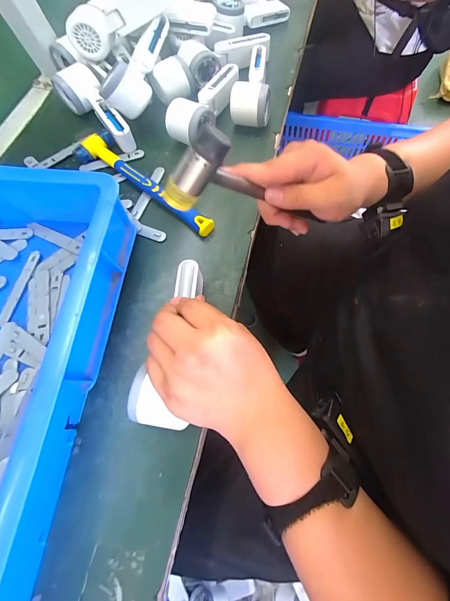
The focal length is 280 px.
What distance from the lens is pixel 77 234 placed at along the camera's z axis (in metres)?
0.39

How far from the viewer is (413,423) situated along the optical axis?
0.721ft

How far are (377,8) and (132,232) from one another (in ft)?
2.98

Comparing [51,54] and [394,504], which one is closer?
[394,504]

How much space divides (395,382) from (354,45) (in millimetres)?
928

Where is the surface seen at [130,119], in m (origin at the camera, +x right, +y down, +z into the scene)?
(-0.141, -0.282, 0.421)

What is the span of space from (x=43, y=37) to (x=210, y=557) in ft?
2.59

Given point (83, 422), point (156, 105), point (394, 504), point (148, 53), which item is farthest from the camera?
point (156, 105)

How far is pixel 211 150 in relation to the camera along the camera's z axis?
0.583 feet

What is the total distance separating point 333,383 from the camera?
37.7 centimetres

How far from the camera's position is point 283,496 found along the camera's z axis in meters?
0.24

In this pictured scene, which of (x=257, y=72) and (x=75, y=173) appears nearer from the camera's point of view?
(x=75, y=173)

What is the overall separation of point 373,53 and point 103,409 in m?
1.02

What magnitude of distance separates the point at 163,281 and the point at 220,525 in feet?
1.05

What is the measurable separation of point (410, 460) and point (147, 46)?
59.8 cm

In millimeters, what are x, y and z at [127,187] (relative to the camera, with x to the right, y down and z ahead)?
(-138, -173, 419)

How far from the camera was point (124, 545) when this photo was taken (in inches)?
11.87

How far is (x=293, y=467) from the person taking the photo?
24.1 cm

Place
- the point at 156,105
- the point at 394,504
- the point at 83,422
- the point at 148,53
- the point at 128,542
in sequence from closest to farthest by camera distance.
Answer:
1. the point at 394,504
2. the point at 128,542
3. the point at 83,422
4. the point at 148,53
5. the point at 156,105

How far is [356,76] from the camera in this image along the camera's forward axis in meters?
0.70

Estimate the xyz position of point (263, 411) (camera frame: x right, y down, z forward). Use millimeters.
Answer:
(37, 89, 254)

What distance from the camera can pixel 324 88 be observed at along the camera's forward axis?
733mm
